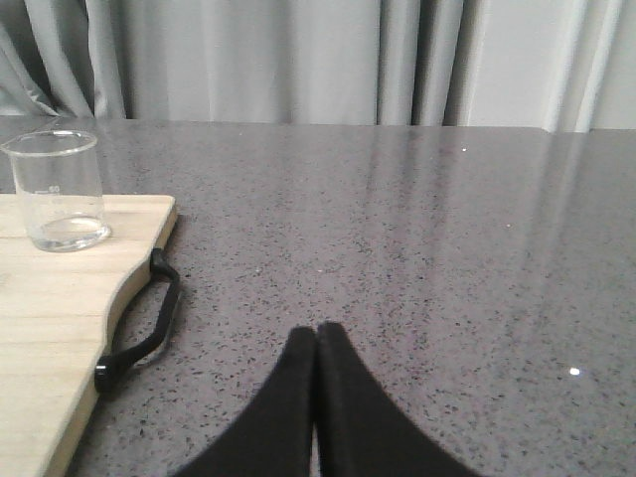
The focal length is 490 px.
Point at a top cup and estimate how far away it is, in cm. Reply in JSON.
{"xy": [54, 163], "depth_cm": 27.0}
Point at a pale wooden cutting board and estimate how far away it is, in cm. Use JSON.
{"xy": [63, 300], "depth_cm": 24.3}
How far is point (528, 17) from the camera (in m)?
0.65
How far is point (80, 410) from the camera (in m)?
0.19
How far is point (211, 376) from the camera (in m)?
0.23
